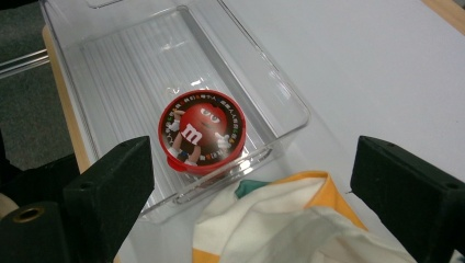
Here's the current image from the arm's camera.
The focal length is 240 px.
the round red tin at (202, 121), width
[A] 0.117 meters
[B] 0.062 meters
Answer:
B
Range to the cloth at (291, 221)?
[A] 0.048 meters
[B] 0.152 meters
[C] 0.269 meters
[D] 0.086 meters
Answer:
B
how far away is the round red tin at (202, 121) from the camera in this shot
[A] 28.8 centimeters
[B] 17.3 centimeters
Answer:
B
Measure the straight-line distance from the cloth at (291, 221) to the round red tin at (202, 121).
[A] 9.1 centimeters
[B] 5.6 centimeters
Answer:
A
